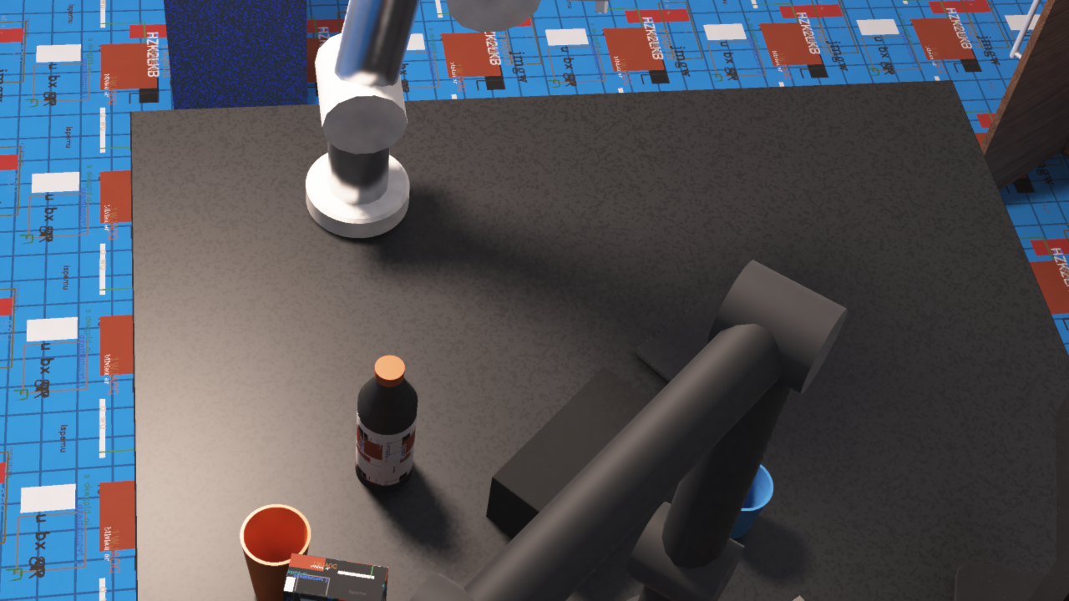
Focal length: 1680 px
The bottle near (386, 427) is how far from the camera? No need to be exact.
1.7 m
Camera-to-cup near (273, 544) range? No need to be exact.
1.7 m
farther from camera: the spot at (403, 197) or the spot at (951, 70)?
The spot at (951, 70)
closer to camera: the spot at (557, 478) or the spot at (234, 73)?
The spot at (557, 478)
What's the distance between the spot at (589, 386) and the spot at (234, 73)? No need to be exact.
1.6 m
